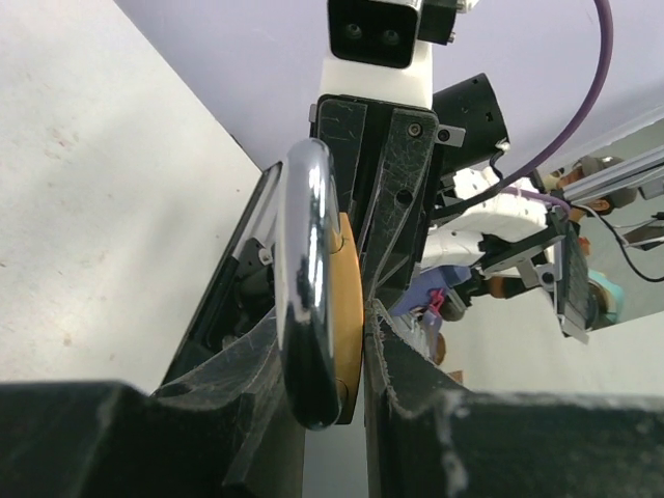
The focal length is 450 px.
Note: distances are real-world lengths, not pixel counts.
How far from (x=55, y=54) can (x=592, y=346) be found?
106.77 inches

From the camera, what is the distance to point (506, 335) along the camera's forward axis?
2798 mm

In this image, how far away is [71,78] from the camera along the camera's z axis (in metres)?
0.51

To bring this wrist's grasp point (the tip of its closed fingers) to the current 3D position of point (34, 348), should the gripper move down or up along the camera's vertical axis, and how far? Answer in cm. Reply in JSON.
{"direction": "down", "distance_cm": 6.2}

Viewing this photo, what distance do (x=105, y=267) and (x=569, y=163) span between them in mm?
786

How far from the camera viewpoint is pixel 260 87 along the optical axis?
72.8cm

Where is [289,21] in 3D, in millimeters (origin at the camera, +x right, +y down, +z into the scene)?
(-61, -332, 659)

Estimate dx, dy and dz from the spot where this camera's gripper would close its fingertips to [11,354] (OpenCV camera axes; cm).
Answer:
(-25.1, 6.4, 20.8)

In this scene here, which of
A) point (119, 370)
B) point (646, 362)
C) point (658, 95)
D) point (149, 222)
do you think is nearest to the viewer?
point (119, 370)

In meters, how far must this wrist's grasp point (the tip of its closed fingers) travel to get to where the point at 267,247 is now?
0.55

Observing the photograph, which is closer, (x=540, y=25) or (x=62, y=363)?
(x=62, y=363)

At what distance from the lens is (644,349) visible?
2.25 meters

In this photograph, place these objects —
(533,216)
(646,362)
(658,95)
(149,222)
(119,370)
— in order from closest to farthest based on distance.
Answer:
(119,370) < (533,216) < (149,222) < (658,95) < (646,362)

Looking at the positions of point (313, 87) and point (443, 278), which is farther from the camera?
point (443, 278)

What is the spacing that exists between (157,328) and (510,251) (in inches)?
16.47

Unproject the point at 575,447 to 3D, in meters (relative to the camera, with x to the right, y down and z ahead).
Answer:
(0.017, 0.014, 0.030)

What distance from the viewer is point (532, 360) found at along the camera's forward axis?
2576 millimetres

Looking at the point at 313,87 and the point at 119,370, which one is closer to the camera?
the point at 119,370

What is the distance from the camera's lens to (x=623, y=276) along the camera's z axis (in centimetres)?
274.3

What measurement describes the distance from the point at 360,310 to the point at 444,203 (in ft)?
0.92

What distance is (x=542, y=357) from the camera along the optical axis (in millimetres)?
2556

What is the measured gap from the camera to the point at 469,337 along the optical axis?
2.95m

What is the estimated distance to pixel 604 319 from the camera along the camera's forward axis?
265.4 centimetres

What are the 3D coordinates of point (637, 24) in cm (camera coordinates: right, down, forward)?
(46.9, -34.5, 66.6)

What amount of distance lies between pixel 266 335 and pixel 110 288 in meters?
0.40

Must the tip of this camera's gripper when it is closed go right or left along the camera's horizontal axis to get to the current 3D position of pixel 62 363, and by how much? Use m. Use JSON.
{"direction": "left", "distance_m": 0.229}

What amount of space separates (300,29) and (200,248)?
35.5 centimetres
